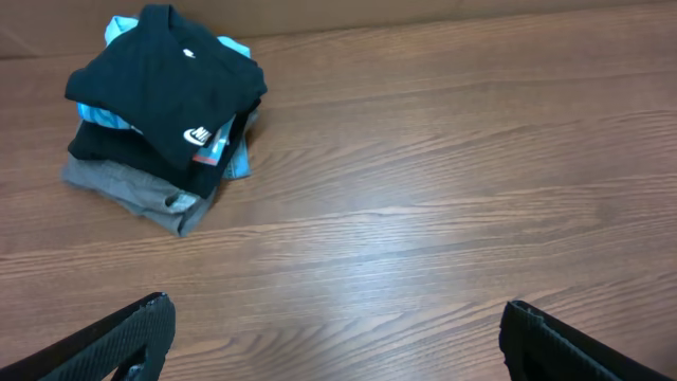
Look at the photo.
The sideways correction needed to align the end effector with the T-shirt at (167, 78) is 20 cm left.
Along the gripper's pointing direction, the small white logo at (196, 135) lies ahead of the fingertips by 33 cm.
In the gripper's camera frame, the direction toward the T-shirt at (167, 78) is up.
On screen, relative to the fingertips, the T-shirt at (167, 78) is higher.
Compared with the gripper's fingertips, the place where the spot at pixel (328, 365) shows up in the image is lower.
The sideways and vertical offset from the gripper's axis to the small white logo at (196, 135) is 17 cm left and 5 cm down.
